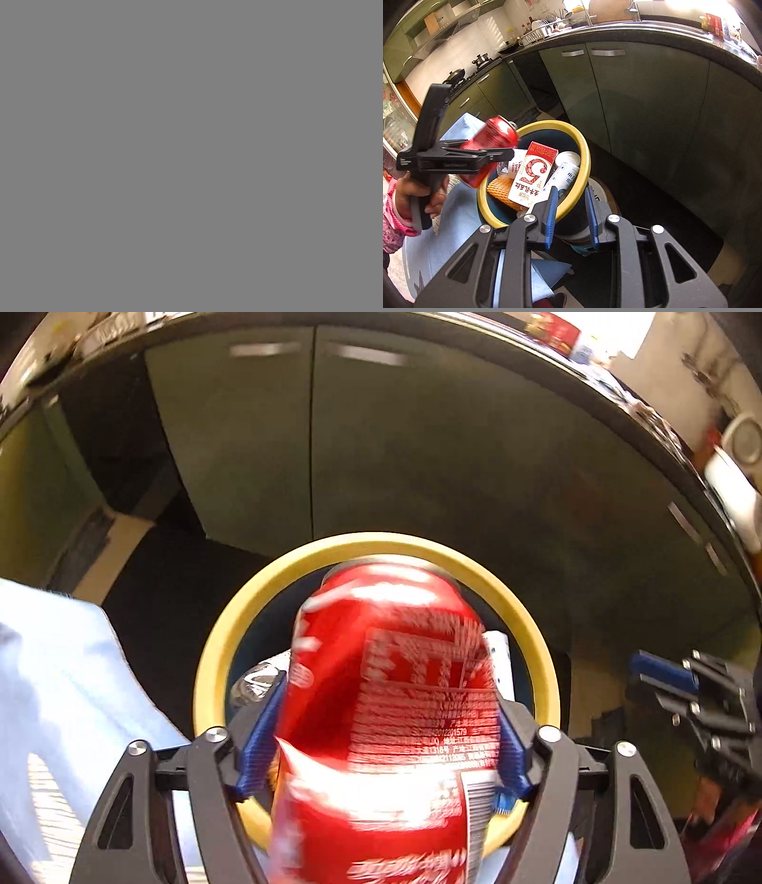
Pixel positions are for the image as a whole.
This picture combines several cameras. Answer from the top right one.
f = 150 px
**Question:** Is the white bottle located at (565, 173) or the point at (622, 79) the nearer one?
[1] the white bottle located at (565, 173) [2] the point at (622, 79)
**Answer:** 1

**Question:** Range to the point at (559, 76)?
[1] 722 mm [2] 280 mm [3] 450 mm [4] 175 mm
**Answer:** 1

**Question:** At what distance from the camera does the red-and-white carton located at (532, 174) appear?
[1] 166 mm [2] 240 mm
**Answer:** 2

